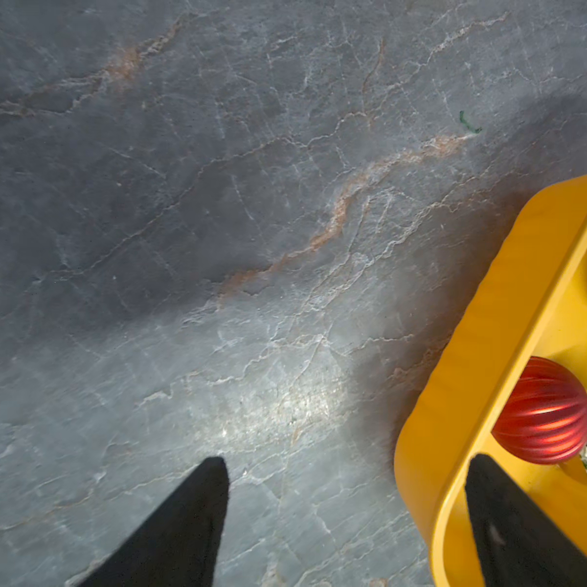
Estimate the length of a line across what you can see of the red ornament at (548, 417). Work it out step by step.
Real size: about 5.3 cm
Endpoints: (526, 460), (572, 373)
Size in pixels = sqrt((572 - 526)^2 + (460 - 373)^2) = 98 px
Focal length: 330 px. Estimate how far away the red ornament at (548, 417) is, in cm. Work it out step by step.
Distance = focal length * real size / size in pixels = 330 * 5.3 / 98 = 17.8 cm
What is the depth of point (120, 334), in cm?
15.5
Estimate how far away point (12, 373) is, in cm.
14.4
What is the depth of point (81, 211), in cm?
14.5
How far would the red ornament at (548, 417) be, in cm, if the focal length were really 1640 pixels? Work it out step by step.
Distance = focal length * real size / size in pixels = 1640 * 5.3 / 98 = 88.7 cm
